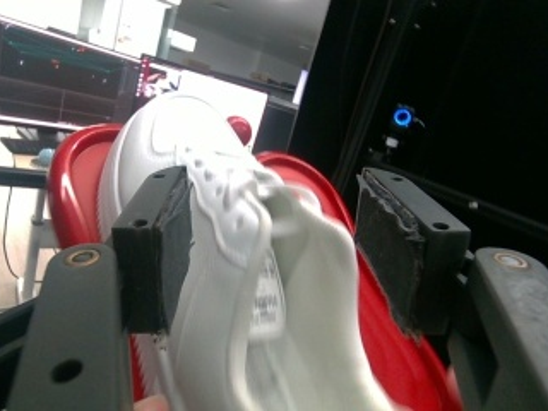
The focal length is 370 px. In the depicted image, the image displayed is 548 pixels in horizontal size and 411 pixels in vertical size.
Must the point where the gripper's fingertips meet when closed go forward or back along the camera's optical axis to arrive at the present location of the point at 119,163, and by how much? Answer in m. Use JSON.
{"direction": "forward", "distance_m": 0.116}

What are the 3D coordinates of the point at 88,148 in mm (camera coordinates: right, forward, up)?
(-135, 260, 42)

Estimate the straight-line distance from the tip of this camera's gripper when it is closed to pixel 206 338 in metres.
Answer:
0.057

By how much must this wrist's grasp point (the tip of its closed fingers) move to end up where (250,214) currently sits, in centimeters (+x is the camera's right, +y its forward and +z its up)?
(-1.2, 3.7, 0.4)

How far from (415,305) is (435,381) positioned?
0.273m

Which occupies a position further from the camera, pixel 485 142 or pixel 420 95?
pixel 420 95

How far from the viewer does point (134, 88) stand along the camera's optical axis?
62.17 inches

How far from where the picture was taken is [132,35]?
378.9 cm

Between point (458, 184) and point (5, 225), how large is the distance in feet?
7.245

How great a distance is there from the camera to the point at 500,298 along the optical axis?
0.065m

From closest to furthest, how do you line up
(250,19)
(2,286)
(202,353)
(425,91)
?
(202,353), (425,91), (2,286), (250,19)

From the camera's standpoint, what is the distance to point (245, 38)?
4002 mm

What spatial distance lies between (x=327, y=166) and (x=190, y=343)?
1.419 m

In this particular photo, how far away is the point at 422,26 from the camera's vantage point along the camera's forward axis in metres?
1.391

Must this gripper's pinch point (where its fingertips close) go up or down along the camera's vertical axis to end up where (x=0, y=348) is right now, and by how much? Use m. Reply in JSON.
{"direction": "down", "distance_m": 0.018}

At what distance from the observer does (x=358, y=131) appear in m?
1.428

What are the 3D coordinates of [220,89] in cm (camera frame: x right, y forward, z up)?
(-25.0, 169.3, 53.1)

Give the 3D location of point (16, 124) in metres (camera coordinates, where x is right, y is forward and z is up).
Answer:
(-0.934, 1.279, 0.295)

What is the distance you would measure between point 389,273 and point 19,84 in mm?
1532

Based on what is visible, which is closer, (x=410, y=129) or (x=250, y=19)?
(x=410, y=129)

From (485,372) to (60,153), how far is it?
0.258 meters

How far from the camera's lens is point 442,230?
8.1 cm

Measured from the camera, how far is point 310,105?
1.506 metres

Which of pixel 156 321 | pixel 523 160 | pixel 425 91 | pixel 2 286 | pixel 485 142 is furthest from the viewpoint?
pixel 2 286

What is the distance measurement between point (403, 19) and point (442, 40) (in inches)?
6.16

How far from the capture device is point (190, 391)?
0.148 metres
